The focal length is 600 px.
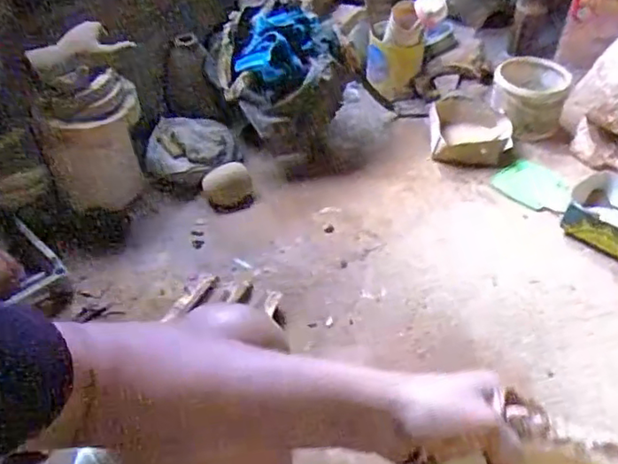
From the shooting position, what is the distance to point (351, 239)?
4.105ft

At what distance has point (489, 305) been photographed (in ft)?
3.714

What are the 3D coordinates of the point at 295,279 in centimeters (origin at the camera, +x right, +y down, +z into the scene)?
(-2.7, 9.4, 119.4)

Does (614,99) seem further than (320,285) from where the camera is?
Yes

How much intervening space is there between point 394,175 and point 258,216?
357 millimetres

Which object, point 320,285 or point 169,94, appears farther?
point 169,94

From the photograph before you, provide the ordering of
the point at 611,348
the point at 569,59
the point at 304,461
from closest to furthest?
the point at 304,461 → the point at 611,348 → the point at 569,59

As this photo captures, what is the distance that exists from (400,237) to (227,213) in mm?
380

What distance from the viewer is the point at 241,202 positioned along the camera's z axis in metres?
1.344

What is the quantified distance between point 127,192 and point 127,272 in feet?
0.636

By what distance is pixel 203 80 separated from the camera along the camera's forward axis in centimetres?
139.1

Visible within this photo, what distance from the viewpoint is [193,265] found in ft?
3.944

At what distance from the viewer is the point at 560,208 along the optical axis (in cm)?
131.7

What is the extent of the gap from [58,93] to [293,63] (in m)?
0.487

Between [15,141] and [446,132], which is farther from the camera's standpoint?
[446,132]

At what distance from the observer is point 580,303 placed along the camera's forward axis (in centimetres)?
114.7

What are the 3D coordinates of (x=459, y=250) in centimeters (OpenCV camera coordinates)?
(30.7, 3.7, 122.9)

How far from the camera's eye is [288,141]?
4.528 feet

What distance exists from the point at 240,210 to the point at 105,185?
0.287 meters

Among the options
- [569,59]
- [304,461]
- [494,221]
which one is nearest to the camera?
[304,461]

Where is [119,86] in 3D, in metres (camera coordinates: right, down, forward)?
(-0.380, -0.292, 1.202)

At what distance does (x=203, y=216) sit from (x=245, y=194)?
0.107 metres

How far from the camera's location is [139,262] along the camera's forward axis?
1193 millimetres
